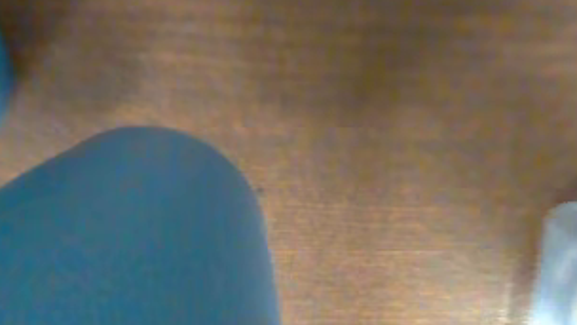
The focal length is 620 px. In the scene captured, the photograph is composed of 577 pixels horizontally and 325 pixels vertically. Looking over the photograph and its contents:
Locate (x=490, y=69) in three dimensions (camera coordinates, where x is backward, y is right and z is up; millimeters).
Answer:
(-242, 78, 36)

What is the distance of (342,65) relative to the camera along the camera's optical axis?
0.807 feet

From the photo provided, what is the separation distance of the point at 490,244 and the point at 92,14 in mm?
186

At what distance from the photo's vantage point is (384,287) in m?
0.259

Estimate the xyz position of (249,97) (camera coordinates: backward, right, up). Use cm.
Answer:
(-25.1, -1.5, 2.5)

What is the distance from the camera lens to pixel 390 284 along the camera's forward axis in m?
0.259

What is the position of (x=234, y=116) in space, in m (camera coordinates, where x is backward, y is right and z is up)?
(-0.253, -0.022, 0.018)

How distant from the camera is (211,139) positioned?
255 millimetres

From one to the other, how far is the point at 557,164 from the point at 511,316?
67mm

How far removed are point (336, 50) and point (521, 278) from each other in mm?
121

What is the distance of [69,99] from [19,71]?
0.074 ft

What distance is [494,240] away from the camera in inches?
9.92

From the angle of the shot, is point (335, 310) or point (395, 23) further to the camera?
point (335, 310)

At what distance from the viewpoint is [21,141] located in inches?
10.31

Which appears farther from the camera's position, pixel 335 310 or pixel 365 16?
pixel 335 310

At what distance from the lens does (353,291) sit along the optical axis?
261mm

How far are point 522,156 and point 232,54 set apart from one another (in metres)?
0.122

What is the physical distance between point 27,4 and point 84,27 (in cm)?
2.4

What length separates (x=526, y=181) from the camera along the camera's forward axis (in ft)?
0.811

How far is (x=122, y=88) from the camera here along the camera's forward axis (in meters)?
0.255
